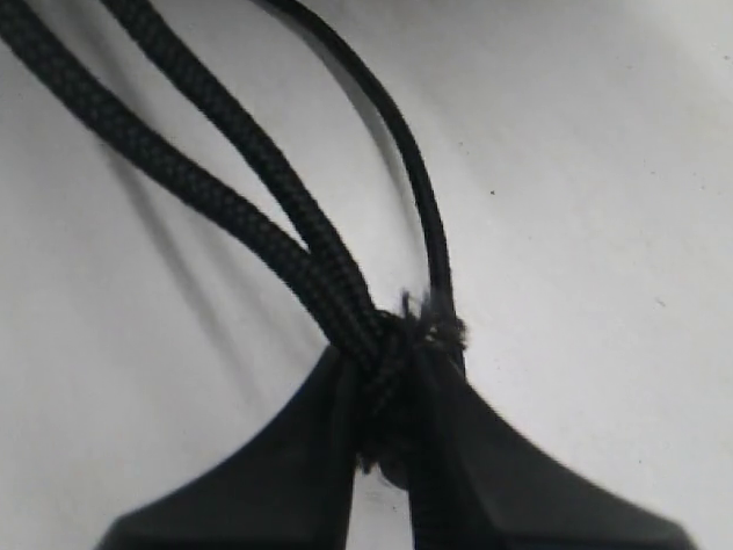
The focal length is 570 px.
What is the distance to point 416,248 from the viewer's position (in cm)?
21.8

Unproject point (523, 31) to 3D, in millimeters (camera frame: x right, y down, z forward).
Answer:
(67, -103, 241)

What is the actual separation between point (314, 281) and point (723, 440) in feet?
0.605

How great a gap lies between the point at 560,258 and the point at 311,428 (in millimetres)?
166

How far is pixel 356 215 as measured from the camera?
0.220 m

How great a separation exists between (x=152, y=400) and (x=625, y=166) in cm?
20.3

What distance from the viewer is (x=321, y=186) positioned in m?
0.222

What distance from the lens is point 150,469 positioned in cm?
20.2

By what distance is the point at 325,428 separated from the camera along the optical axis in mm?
82

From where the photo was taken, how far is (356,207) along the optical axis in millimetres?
221

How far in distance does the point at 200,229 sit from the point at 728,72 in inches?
9.11

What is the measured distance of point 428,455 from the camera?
0.089 meters

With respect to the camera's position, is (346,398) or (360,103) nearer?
(346,398)

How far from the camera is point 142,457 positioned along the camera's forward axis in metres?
0.202

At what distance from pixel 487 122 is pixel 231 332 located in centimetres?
13.3

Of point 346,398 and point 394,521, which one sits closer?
point 346,398

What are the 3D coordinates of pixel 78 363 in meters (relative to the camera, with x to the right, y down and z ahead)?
(-0.103, 0.032, 0.207)

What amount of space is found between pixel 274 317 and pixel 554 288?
0.351ft

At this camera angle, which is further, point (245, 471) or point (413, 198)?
point (413, 198)

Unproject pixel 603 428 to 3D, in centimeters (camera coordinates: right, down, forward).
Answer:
(8.7, 5.6, 21.5)

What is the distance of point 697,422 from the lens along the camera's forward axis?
216mm
